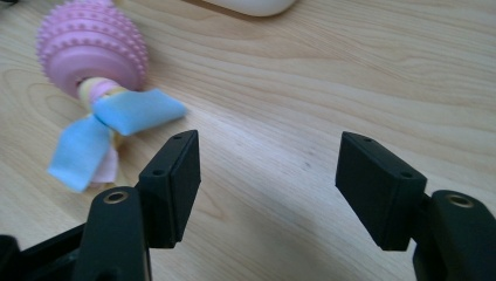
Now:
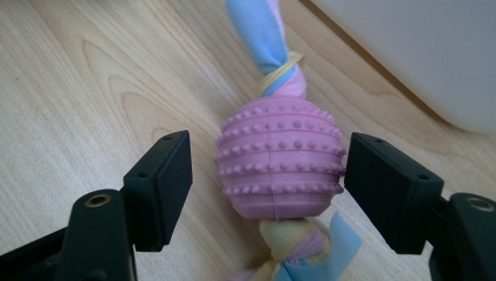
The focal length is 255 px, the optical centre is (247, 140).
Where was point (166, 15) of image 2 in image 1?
[39, 20]
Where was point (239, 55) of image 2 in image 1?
hidden
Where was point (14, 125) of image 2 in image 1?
out of view
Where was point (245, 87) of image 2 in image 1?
hidden
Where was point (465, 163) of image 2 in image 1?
[276, 38]
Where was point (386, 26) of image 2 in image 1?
out of view
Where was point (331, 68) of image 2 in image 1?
[166, 15]
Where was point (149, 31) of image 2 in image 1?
[25, 32]
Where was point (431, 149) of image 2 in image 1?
[248, 38]
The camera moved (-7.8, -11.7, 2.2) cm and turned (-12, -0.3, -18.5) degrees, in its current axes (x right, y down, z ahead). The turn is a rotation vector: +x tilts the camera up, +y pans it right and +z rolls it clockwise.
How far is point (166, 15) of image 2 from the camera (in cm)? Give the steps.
In image 1: (39, 20)
Lens distortion: small
Without the rotation = (39, 20) rotated by (12, 0.3, 18.5) degrees = (73, -126)
Disparity in y = -126 - 15 = -141 px
Pixels from centre = -126 - 140 = -266 px
Depth = (focal length · move down - pixels from centre · move ahead) / disparity = (255 · (-11.7) - (-266) · 2.2) / (-141) = (-2983.5 - (-585.2)) / (-141) = -2398.3 / (-141) = 17.0 cm
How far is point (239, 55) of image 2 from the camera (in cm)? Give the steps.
In image 1: hidden, so can't triangulate
Depth ≈ 16.2 cm
